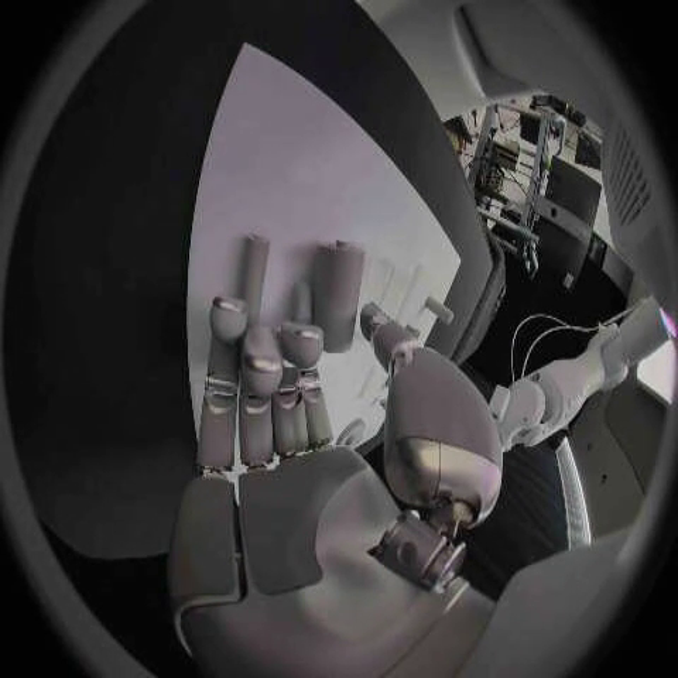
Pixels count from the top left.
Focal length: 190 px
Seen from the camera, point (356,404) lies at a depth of 11.5 inches.
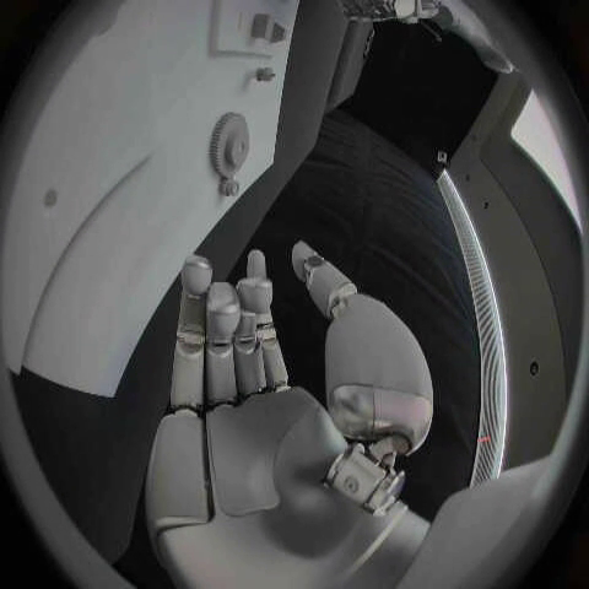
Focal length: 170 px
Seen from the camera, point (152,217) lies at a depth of 4.1 inches.
